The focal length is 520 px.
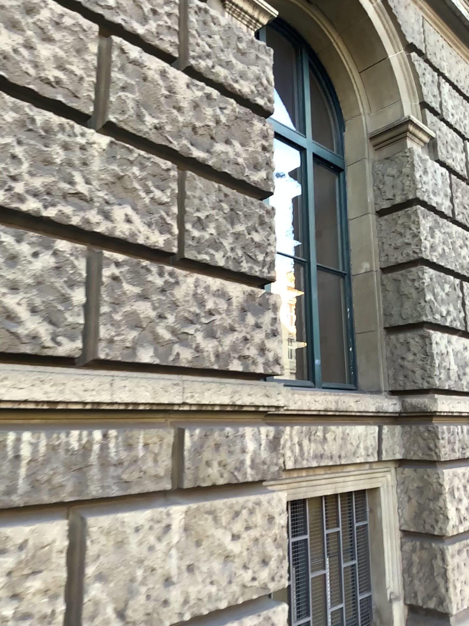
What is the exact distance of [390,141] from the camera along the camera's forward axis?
14.6 feet

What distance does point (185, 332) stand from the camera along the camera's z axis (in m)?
2.34

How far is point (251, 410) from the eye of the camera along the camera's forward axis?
2.69 metres

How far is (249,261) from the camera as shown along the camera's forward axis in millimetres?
2713

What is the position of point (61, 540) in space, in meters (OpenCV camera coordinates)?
(-0.60, 0.81, 1.81)

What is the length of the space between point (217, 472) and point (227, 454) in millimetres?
92

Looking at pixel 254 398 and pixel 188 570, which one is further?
pixel 254 398

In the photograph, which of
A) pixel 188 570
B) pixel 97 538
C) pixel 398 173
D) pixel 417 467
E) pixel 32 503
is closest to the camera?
pixel 32 503

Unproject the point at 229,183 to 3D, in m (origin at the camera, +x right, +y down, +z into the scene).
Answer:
(-0.02, -0.64, 2.72)

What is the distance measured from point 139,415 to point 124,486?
0.30 meters

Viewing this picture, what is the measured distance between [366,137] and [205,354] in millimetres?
3009

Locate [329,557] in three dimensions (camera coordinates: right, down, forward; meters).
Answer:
(0.65, 1.70, 3.51)

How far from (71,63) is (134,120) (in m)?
0.34

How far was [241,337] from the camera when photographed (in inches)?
101

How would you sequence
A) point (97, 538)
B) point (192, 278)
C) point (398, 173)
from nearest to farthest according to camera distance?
point (97, 538) < point (192, 278) < point (398, 173)

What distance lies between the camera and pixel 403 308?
4.14 metres

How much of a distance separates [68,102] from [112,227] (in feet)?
1.74

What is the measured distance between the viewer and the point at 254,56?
3035 millimetres

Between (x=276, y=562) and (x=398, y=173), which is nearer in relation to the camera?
(x=276, y=562)

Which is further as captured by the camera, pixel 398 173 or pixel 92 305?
pixel 398 173

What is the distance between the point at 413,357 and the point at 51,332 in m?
2.96

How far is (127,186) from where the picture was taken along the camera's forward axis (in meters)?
2.25

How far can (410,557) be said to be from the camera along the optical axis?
3.76m
